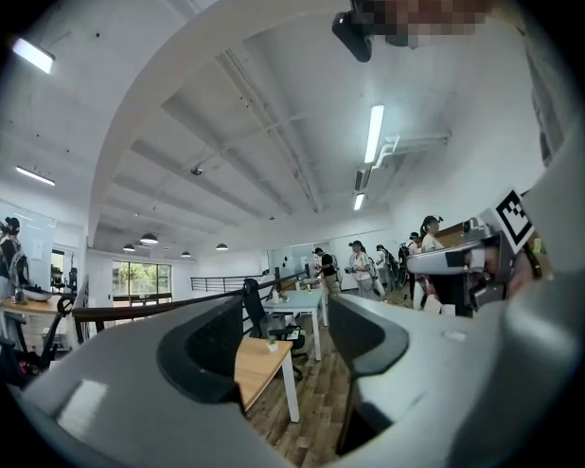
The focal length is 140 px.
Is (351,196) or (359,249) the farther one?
(351,196)

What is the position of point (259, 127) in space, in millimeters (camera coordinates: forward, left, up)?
(2203, 592, 1954)

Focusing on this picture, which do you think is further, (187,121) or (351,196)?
(351,196)

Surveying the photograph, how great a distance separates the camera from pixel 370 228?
5.537 metres

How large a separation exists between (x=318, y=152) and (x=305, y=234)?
3908mm

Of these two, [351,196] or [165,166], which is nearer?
[165,166]

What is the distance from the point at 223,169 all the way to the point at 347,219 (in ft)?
16.461

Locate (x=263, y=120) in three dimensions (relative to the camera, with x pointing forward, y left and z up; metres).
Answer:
(1.868, 0.451, 1.793)

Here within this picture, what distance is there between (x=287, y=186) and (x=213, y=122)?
9.207 ft

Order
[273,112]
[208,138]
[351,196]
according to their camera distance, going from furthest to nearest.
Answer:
[351,196] > [208,138] > [273,112]

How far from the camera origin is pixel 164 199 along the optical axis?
3689mm

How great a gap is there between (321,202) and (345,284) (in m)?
3.416

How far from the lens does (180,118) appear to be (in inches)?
60.07

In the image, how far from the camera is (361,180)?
113.88 inches

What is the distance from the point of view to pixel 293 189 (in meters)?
4.653

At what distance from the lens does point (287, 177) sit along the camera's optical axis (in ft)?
12.861

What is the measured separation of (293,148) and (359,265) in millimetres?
2670

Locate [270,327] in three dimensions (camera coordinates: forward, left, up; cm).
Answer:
(139.0, 23.6, -101.5)

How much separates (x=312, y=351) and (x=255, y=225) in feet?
19.734

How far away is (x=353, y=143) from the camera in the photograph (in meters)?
2.611

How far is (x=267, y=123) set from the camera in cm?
195.0

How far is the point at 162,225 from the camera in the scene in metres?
5.215

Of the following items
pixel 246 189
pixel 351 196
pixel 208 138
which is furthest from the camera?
pixel 351 196
